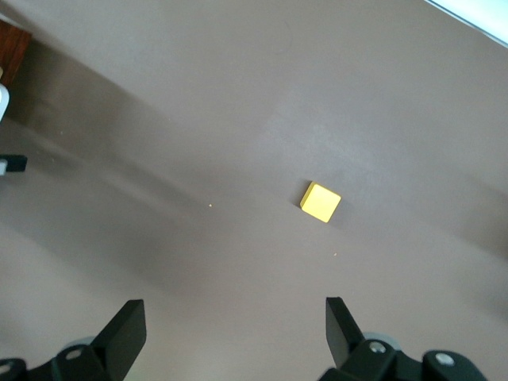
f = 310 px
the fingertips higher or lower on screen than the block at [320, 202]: lower
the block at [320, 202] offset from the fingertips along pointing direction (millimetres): 346
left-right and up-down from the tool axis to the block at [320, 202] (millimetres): right: 120, up: 3
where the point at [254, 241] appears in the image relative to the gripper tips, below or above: above
